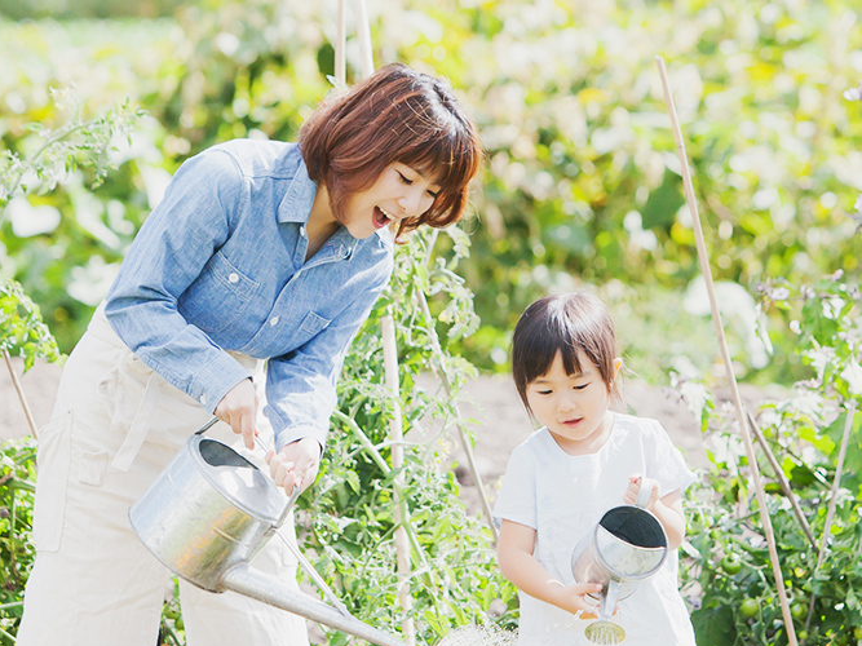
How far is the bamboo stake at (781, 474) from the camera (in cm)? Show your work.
Edge pixels: (746, 410), (818, 550)
True size ≈ 26.0 cm
Size in the image = √((818 - 746)² + (550 - 410)²) = 157 px
Focal length ≈ 4570 px
Depth = focal length · true size / size in the image = 4570 · 26.0 / 157 = 756.8 cm
